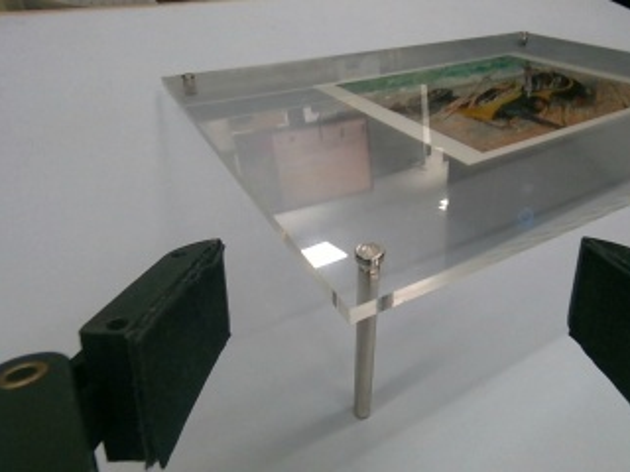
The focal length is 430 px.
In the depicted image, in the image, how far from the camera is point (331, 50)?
0.34 meters

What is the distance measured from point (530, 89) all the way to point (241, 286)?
198 millimetres

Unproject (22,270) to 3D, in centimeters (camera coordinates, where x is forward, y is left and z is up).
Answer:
(18.5, 11.9, -1.4)

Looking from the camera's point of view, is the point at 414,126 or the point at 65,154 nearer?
the point at 414,126

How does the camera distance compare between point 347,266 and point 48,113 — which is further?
point 48,113

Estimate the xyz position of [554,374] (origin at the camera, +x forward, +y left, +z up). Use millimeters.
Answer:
(161, -95, -55)

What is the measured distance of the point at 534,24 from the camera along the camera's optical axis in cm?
42.6

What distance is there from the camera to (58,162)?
0.23 metres

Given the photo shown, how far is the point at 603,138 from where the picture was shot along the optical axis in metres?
0.18

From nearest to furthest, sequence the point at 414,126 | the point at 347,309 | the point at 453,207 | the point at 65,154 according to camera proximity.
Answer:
the point at 347,309
the point at 453,207
the point at 414,126
the point at 65,154

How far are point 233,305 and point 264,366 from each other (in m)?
0.03

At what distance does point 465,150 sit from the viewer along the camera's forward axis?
173 millimetres

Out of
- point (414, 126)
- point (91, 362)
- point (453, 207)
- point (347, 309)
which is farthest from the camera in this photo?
point (414, 126)

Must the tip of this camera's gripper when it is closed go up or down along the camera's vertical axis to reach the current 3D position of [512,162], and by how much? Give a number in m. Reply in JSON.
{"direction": "up", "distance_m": 0.037}

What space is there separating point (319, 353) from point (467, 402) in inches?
2.26

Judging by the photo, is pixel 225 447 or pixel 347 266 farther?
pixel 225 447

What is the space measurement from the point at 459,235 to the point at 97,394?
0.10m

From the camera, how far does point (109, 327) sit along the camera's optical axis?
0.218 ft

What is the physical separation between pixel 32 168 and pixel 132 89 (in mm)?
86

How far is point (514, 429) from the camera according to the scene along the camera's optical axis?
145mm

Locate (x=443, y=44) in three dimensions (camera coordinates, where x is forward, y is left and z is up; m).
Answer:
(0.363, -0.113, 0.168)

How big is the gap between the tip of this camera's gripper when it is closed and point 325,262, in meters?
0.02

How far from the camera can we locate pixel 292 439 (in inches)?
5.58

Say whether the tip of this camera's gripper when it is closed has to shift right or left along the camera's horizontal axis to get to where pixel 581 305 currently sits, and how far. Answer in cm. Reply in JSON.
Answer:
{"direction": "right", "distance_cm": 3.7}

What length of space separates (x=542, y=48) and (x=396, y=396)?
318mm

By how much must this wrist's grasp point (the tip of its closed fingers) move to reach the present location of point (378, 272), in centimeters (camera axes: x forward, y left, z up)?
(0.0, 0.3, -0.2)

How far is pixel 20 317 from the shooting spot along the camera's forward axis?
17.0 centimetres
